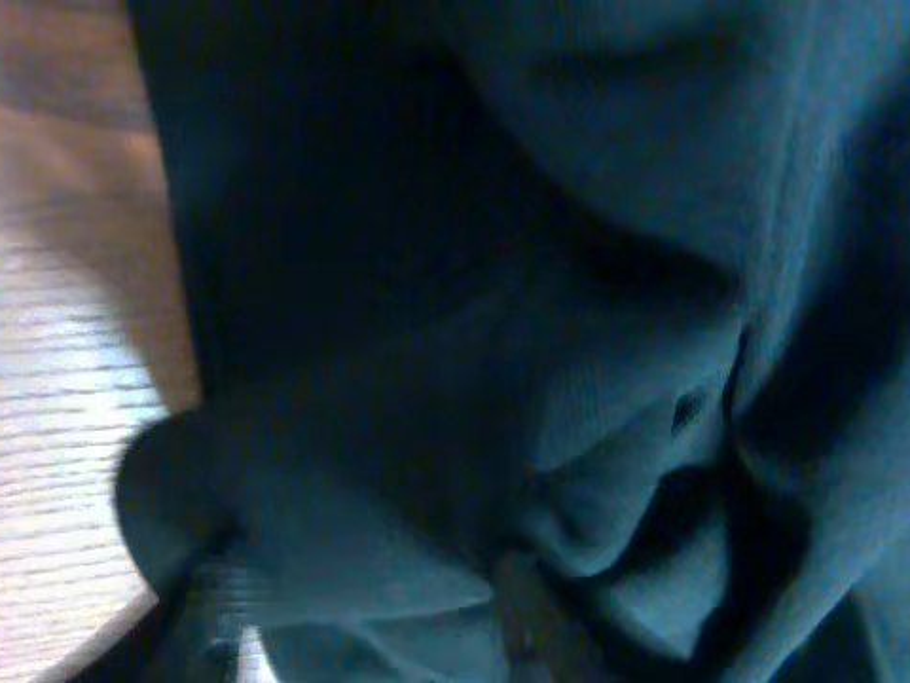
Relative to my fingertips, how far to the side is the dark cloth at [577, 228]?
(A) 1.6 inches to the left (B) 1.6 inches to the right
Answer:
(B) 1.6 inches to the right
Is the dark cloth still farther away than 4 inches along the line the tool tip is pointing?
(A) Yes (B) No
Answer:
(B) No
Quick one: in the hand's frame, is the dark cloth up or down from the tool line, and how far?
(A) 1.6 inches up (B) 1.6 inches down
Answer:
(A) 1.6 inches up
